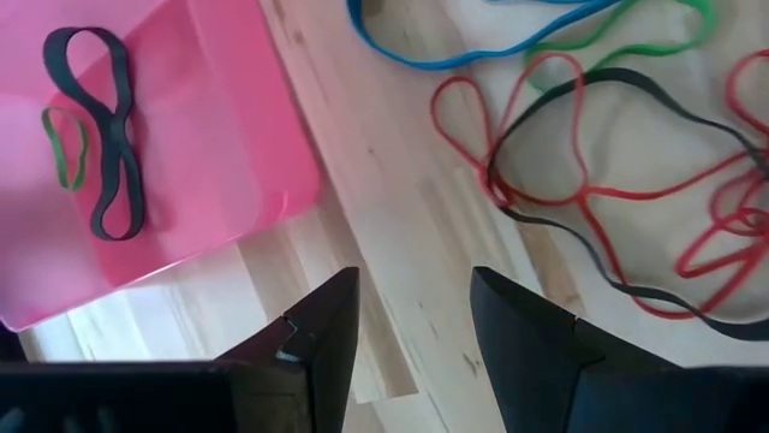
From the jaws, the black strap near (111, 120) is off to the left as seen in the photo.
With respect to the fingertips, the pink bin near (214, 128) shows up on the left side of the frame.
